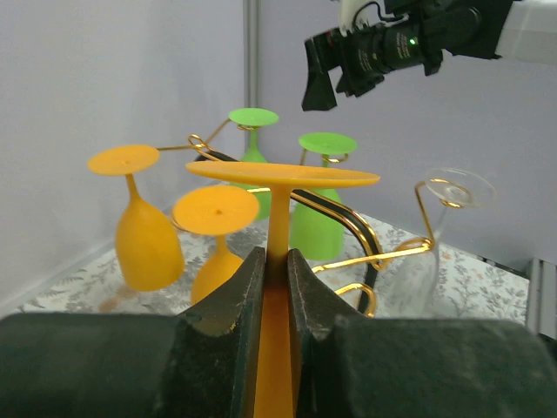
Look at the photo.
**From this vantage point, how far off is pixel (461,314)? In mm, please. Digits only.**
577

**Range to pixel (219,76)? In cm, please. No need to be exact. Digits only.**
79

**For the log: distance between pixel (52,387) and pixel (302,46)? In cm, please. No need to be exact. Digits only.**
84

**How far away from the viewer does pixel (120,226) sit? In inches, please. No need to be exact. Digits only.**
16

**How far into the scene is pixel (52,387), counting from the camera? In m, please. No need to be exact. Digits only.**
0.03

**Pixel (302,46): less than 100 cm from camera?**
Yes.

